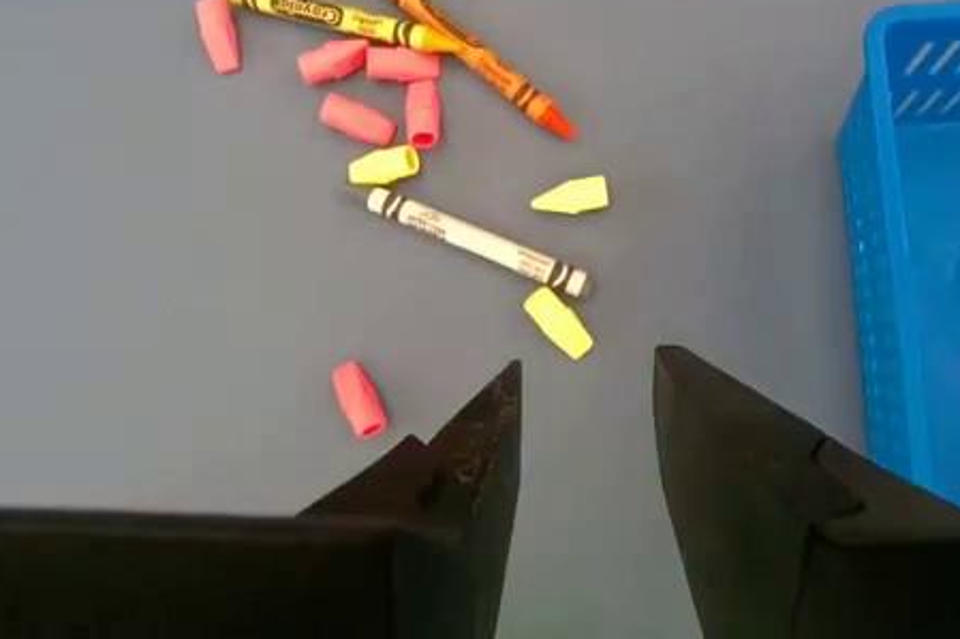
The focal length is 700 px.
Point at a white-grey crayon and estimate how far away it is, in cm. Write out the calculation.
Pixel: (471, 238)
Opposite edges: (367, 194), (587, 289)
Apparent size = √((587 - 367)² + (289 - 194)²) = 240 px
True size ≈ 8.0 cm
Distance from the camera = focal length · true size / apparent size = 700 · 8.0 / 240 = 23.3 cm
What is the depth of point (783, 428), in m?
0.077
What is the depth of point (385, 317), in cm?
23.3
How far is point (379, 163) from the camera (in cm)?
23.3
